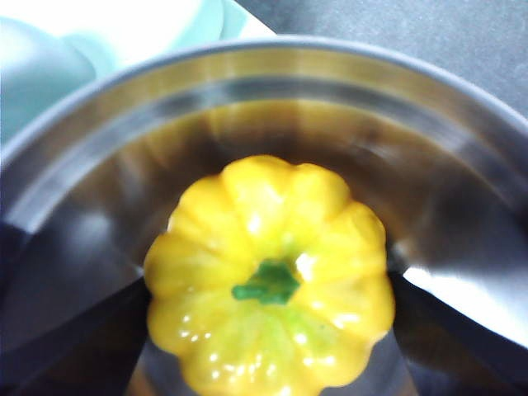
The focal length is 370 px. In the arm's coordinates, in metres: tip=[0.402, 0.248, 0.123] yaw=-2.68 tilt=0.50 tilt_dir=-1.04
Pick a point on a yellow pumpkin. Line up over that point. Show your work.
Yellow pumpkin: pixel (269, 272)
Going straight down, the gripper lands at: (273, 286)
Gap right in the picture ≈ -0.001 m
Gap up in the picture ≈ 0.006 m
Picture right, in the arm's axes = (cos(yaw), sin(yaw)) = (cos(-2.68), sin(-2.68)) = (-0.895, -0.445)
Picture up, in the arm's axes = (-sin(yaw), cos(yaw)) = (0.445, -0.895)
Move = gap right · picture right + gap up · picture up = -0.001 · (-0.895, -0.445) + 0.006 · (0.445, -0.895) = (0.004, -0.005) m
Goal = tip + move = (0.402, 0.248) + (0.004, -0.005) = (0.406, 0.243) m
Distance to move = √(0.004² + (-0.005)²) = 0.006 m
Already lined up (within 0.02 m)? 0.006 < 0.02, so yes
